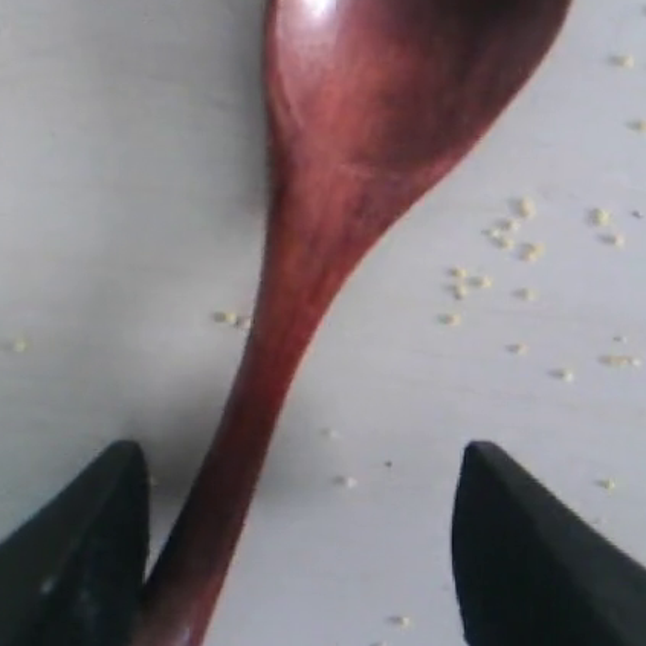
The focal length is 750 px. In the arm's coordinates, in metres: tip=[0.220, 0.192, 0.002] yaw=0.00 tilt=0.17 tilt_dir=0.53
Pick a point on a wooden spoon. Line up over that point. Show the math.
Wooden spoon: pixel (350, 129)
Where the gripper would land: (293, 459)
Error right in the image ≈ 0.005 m
Error up in the image ≈ 0.058 m
Image right, in the arm's axes = (cos(yaw), sin(yaw)) = (cos(0.00), sin(0.00)) = (1.000, 0.000)
Image up, in the arm's axes = (-sin(yaw), cos(yaw)) = (0.000, 1.000)
Move = error right × image right + error up × image up = 0.005 × (1.000, 0.000) + 0.058 × (0.000, 1.000) = (0.005, 0.058) m
Goal = tip + move = (0.220, 0.192) + (0.005, 0.058) = (0.225, 0.250) m
Distance to move = √(0.005² + 0.058²) = 0.058 m
Lined up before the move (within 0.02 m)? 0.058 ≥ 0.02, so no
